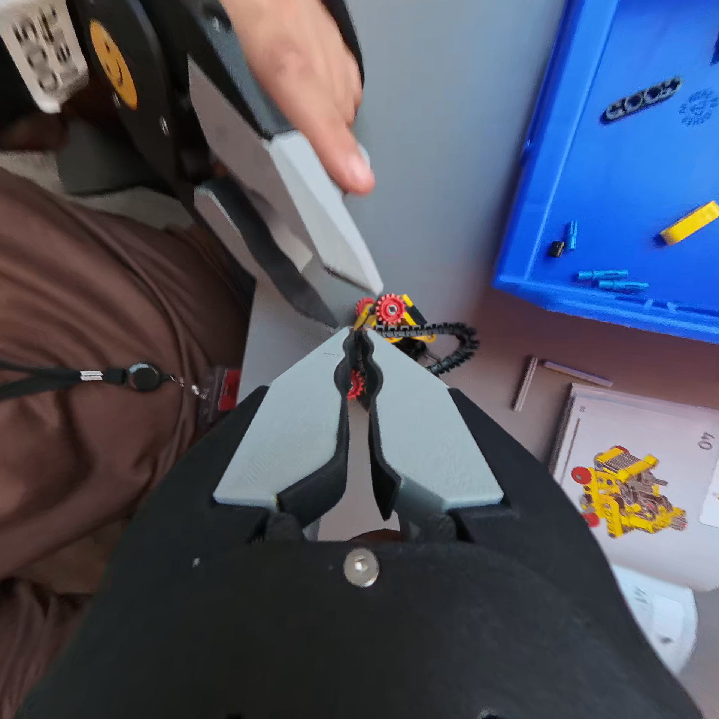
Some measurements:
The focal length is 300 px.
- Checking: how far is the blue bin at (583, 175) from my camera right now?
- roughly 17.2cm
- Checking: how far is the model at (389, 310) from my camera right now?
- roughly 17.0cm
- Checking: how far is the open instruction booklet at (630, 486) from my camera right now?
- roughly 18.9cm
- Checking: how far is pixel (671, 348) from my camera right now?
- roughly 17.8cm
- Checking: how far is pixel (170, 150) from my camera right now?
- roughly 14.0cm
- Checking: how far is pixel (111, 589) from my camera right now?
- roughly 5.0cm
